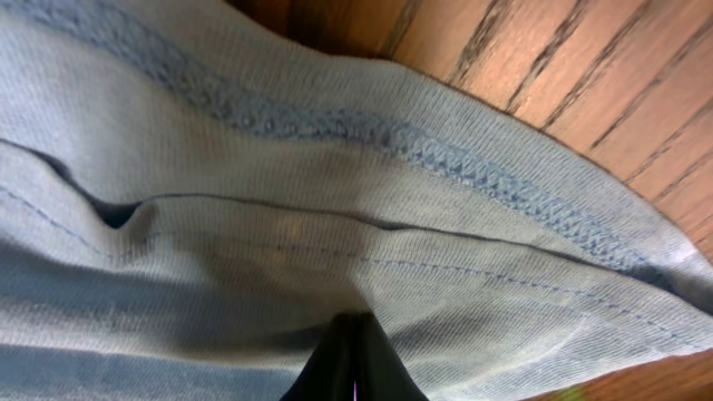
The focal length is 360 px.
Estimate the camera's range to point <401, 271>. Round it. Tell me briefly.
Point <401, 271> is at a depth of 0.08 metres.
Could you tell me how far apart point <213, 383> and point <401, 271> really are? Round it. Tell me briefly.
Measured in 3D, the distance from point <213, 383> to point <401, 271> is 0.07 metres.
How far away from the viewer does point <213, 383> sit? Round it. Tell me briefly.
In camera coordinates, point <213, 383> has a depth of 0.10 metres.
Is point <446, 178> in front of point <599, 338>, as seen from the camera?
Yep
